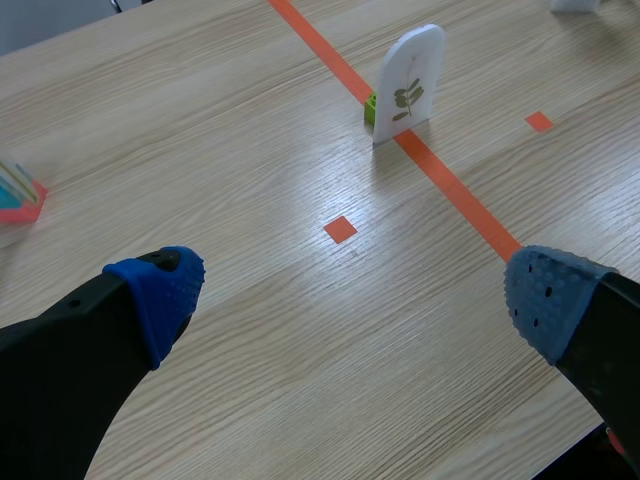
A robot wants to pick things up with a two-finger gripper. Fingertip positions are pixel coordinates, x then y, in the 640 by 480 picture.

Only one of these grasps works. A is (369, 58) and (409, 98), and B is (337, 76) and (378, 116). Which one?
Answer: A

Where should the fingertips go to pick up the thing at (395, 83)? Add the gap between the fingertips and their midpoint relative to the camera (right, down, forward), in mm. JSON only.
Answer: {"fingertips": [[366, 82], [453, 62]], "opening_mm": 72, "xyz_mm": [68, -137, 304]}

